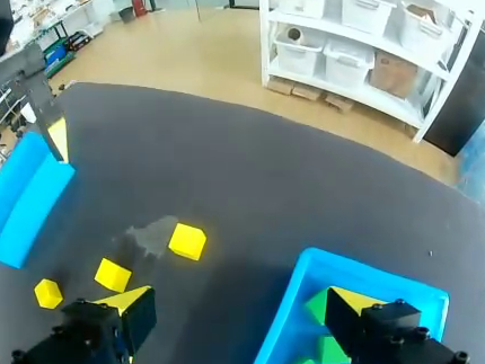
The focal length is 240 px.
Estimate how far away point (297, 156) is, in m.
0.330
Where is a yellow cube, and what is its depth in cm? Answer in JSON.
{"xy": [187, 240], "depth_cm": 25.2}
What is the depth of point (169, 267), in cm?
26.9
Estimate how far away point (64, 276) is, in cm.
26.4
